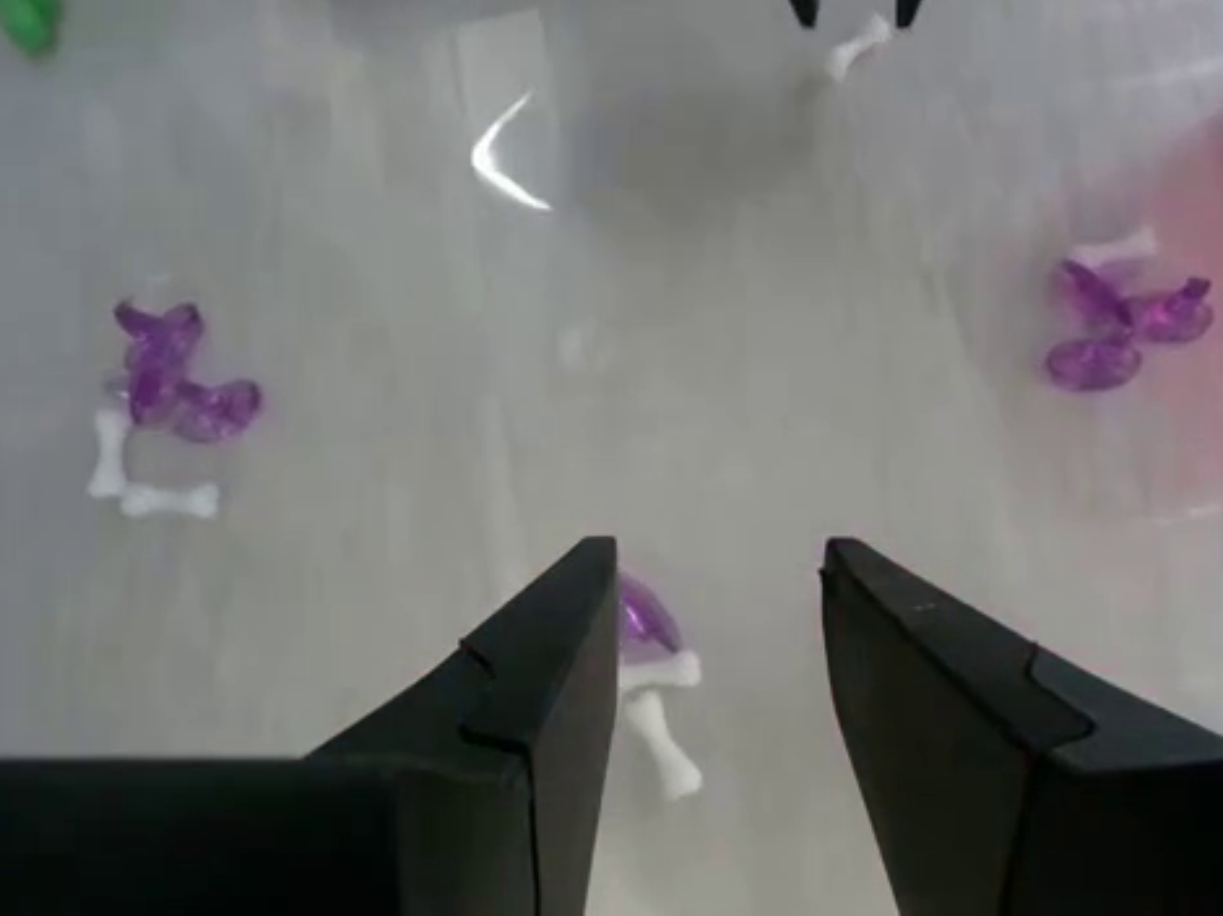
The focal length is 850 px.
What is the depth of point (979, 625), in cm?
8.1
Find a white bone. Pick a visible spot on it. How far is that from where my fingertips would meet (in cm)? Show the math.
Where the fingertips would meet: at (741, 586), depth ≈ 10.9 cm
White bone: at (644, 709), depth ≈ 20.4 cm
Forward = object depth − fingertip depth = 20.4 − 10.9 = 9.5 cm
Right of the fingertips ≈ -1.4 cm
Down from the fingertips ≈ 4.6 cm
Distance = √(forward² + right² + down²) = √(9.5² + (-1.4)² + 4.6²) = 10.6 cm
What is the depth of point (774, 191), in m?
0.242
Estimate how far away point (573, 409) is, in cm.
22.7
